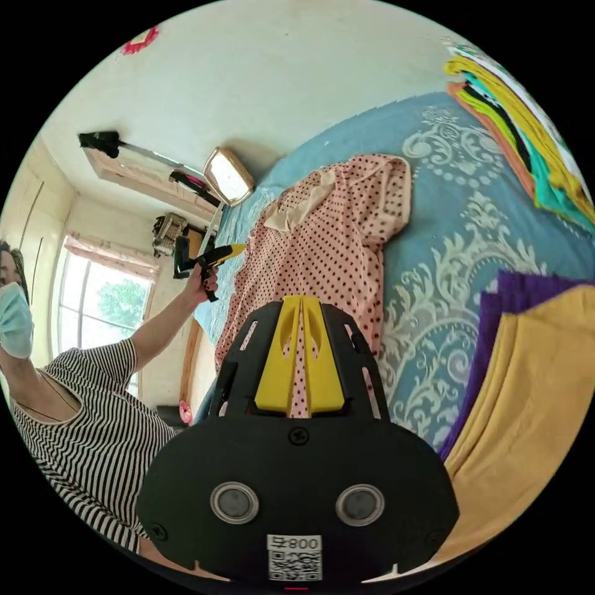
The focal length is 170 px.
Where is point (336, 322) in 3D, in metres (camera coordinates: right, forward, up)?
(0.021, 0.095, -0.010)

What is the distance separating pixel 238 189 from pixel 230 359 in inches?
41.05

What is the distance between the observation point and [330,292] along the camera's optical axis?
276mm

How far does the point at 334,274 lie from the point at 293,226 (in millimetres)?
208

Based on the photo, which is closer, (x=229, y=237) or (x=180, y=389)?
(x=229, y=237)

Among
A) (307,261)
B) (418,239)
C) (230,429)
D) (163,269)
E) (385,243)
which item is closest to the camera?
(230,429)

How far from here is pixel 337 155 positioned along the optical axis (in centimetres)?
36.1

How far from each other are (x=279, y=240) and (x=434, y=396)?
1.481ft

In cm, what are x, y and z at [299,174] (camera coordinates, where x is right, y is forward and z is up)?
(0.1, 47.5, 42.2)

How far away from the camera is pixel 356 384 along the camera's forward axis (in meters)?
0.065

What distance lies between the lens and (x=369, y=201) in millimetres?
256

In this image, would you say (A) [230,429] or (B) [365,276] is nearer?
(A) [230,429]

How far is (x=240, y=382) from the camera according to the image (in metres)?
0.065

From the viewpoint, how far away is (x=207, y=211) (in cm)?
164.9

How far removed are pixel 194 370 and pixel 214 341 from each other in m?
2.838

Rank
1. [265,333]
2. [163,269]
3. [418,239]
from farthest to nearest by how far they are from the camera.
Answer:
[163,269]
[418,239]
[265,333]

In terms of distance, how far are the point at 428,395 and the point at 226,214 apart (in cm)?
128.2

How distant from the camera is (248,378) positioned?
0.221 feet

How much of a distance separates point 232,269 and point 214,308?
0.620 ft

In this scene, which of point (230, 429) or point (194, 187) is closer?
point (230, 429)

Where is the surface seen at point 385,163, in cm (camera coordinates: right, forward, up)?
(15.9, 23.5, 26.0)

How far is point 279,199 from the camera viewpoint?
0.495 metres

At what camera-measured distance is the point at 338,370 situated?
71mm
